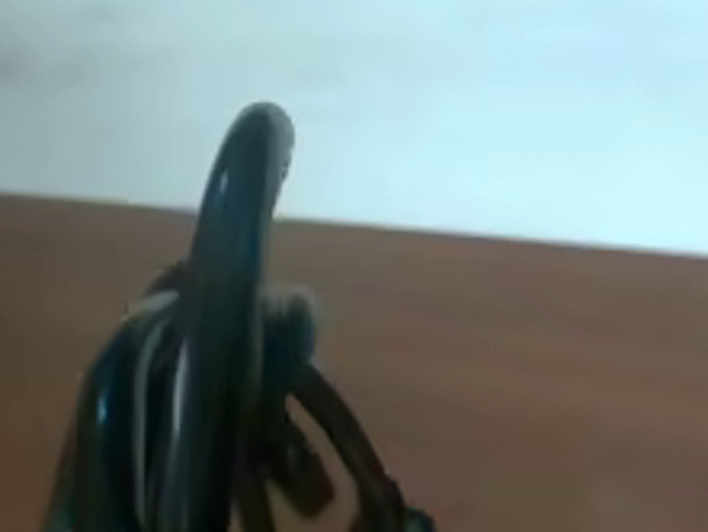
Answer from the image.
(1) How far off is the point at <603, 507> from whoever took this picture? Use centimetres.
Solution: About 53.7 cm from the camera.
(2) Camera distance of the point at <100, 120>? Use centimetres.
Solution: Looks like 79.6 cm.
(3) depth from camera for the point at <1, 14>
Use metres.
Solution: Depth: 0.768 m.
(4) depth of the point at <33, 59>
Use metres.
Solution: It's 0.784 m away.
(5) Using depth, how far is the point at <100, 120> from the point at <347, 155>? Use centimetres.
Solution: About 20.8 cm, straight-line.
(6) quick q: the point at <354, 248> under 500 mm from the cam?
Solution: no
